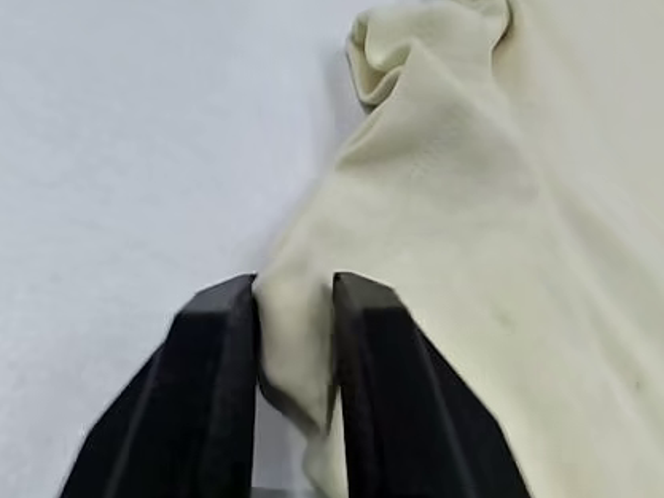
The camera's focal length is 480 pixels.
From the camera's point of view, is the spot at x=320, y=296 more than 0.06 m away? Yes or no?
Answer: Yes
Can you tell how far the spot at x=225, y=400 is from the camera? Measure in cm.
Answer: Estimated at 6.3 cm.
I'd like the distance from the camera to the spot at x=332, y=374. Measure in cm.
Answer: 9.1 cm, roughly.
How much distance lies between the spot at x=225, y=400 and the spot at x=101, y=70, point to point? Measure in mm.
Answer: Just about 95 mm.
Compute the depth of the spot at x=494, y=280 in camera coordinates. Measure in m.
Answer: It's 0.126 m away.
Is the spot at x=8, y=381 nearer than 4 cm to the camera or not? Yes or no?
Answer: No
